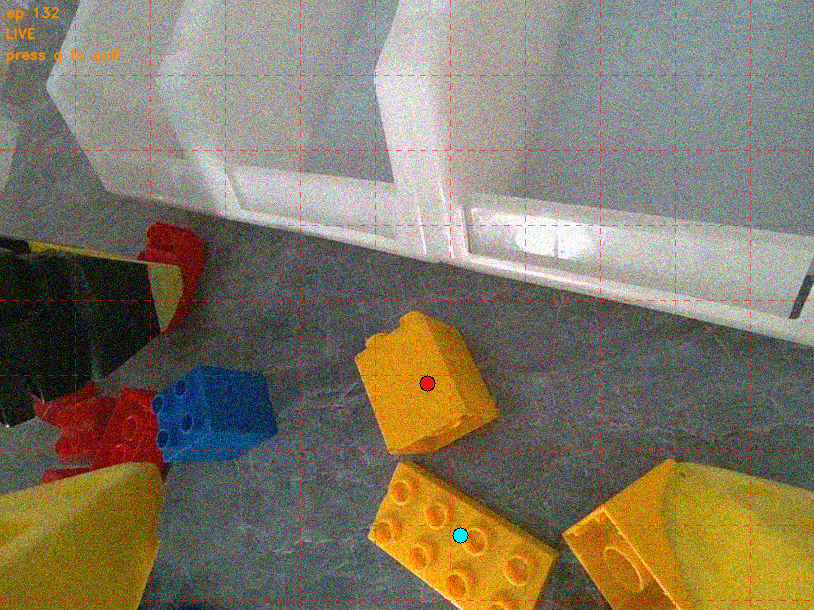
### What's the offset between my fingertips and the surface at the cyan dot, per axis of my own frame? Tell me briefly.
Shift 1.6cm right, 7.4cm down and 4.9cm forward.

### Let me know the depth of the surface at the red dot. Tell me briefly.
I'd estimate 16.6cm.

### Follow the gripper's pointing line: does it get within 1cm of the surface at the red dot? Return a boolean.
false

